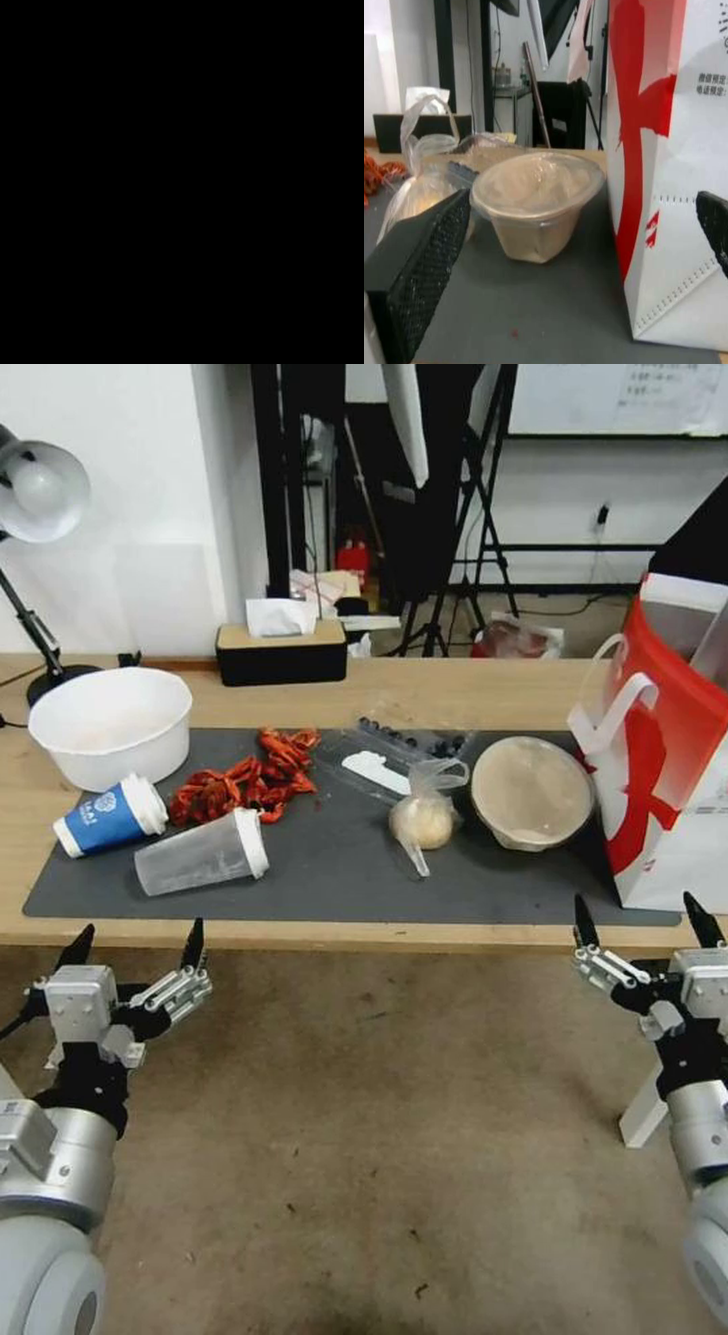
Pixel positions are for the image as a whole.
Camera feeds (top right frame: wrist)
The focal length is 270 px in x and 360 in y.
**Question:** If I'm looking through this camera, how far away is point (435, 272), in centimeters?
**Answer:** Approximately 9.0 centimeters

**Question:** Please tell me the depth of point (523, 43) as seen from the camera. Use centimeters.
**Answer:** Approximately 278.2 centimeters

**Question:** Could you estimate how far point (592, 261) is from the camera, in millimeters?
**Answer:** Approximately 320 millimeters

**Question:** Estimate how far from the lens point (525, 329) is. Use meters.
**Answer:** Approximately 0.243 meters

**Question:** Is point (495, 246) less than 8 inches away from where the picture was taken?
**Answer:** No

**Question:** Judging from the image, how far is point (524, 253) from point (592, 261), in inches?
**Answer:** Approximately 3.2 inches

